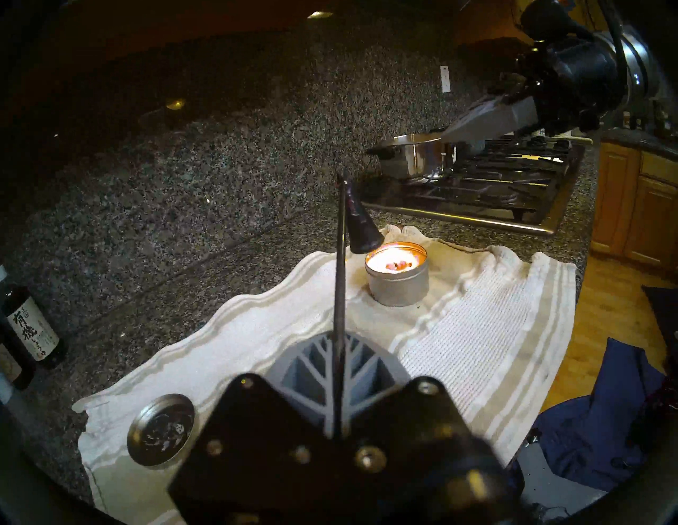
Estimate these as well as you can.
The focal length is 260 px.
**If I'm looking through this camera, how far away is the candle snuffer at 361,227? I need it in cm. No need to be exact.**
21

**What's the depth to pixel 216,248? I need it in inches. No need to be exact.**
23

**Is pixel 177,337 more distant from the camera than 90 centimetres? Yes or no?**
no

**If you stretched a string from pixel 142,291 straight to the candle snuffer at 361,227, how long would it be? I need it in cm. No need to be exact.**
53

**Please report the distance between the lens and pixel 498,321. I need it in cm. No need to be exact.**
26

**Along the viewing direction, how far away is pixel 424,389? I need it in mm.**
72

